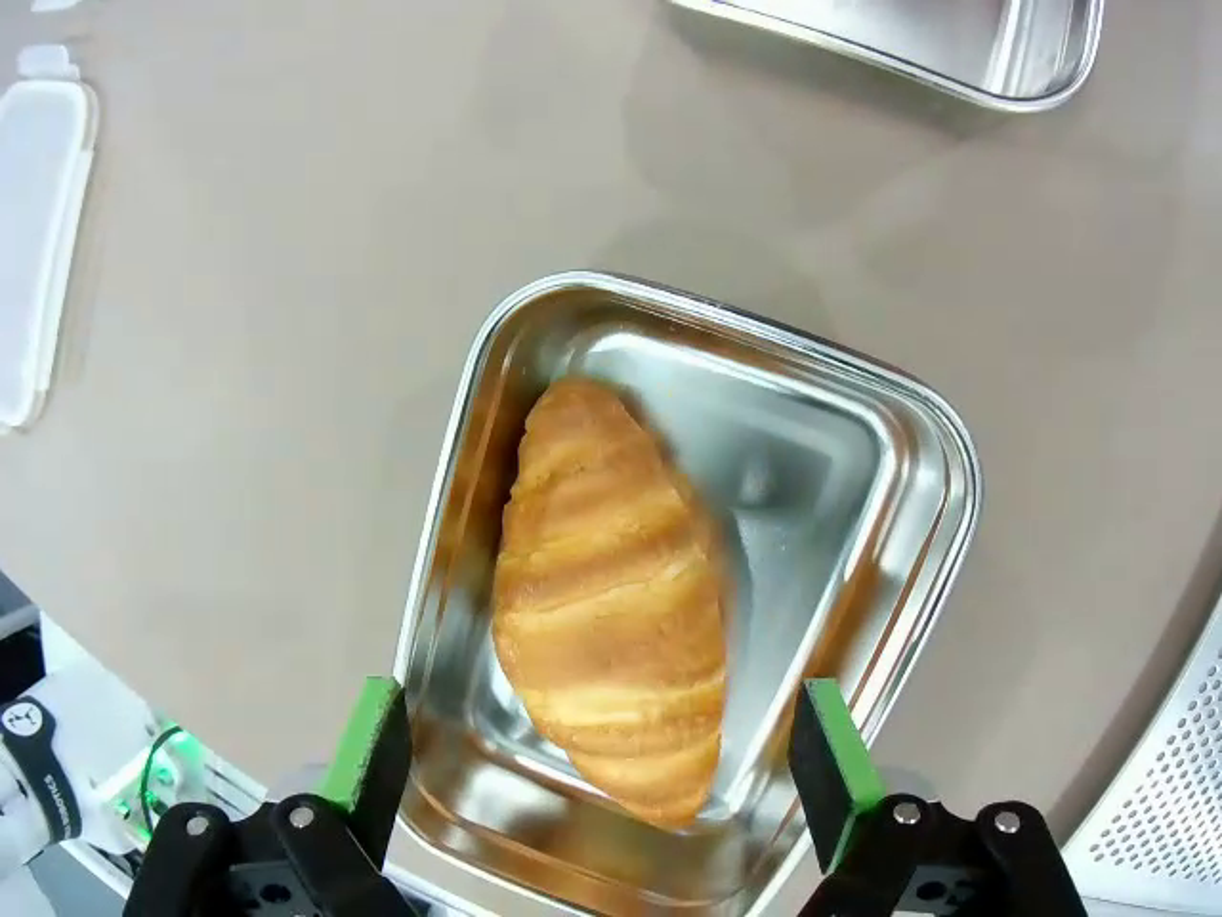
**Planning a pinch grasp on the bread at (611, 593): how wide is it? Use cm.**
Just about 6.6 cm.

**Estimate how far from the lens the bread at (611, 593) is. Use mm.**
180 mm from the camera.

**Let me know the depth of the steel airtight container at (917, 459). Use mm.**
The steel airtight container at (917, 459) sits about 186 mm away.

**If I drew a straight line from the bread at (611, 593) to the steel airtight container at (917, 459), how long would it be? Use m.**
0.095 m or so.

